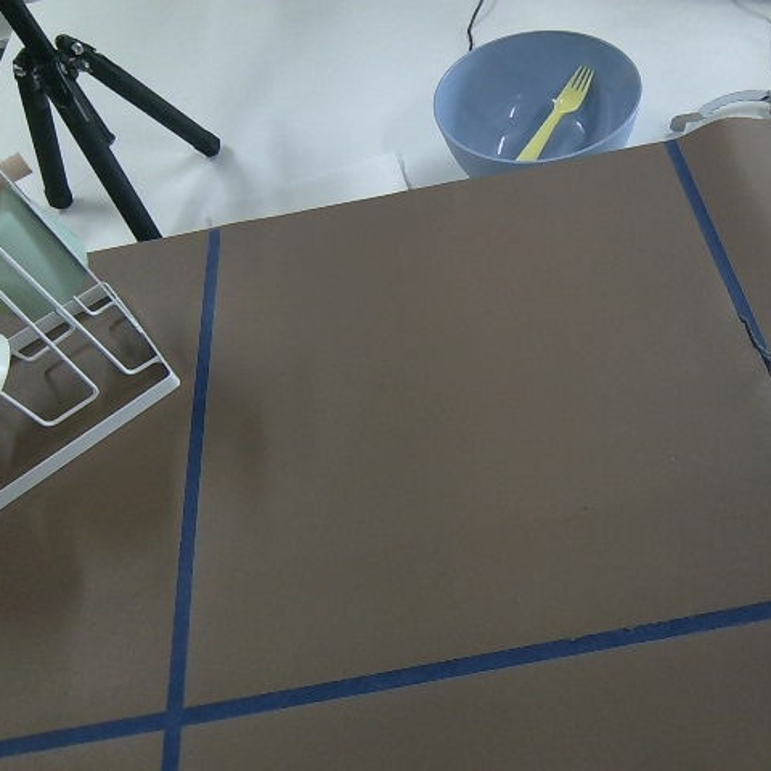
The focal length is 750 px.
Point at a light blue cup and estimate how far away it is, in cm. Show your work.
Location: (492, 100)
Edge pixels: (435, 118), (640, 77)
Size in pixels = √((640 - 435)² + (118 - 77)²) = 209 px
Real size ≈ 19.6 cm
Depth = focal length · real size / size in pixels = 750 · 19.6 / 209 = 70.3 cm
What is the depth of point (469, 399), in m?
0.522
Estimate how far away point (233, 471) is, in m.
0.513
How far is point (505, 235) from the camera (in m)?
0.599
